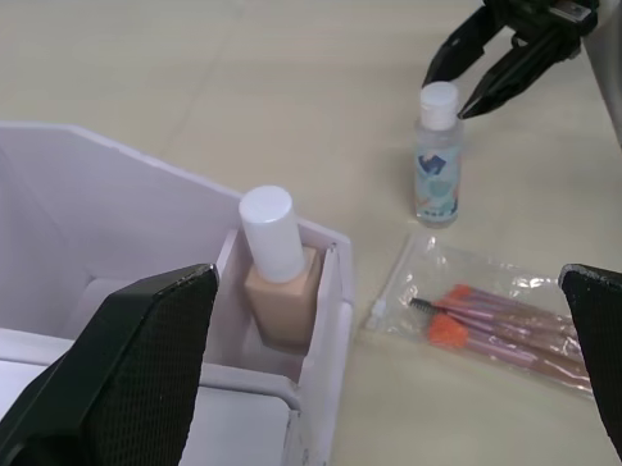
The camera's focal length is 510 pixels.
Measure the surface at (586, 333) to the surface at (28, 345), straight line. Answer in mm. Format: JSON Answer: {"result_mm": 173}
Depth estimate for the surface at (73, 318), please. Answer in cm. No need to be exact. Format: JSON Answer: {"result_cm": 31}
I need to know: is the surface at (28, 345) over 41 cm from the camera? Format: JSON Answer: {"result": false}
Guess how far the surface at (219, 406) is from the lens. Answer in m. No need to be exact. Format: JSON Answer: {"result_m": 0.16}
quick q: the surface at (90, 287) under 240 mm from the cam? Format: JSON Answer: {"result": false}
